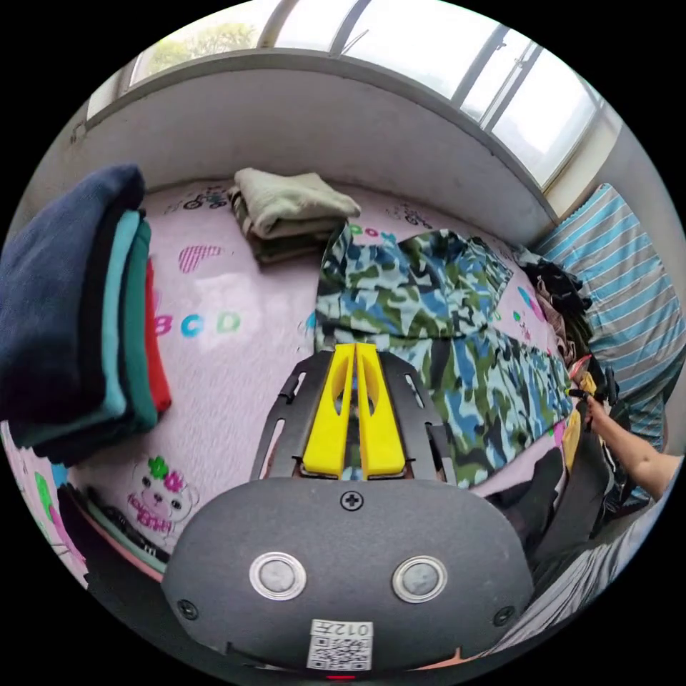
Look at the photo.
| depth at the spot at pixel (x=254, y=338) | 30.7 cm |
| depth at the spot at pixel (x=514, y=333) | 55.4 cm |
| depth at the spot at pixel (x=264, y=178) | 30.5 cm |
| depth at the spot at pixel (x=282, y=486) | 4.9 cm |
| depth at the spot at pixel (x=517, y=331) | 56.8 cm |
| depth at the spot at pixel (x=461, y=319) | 41.9 cm |
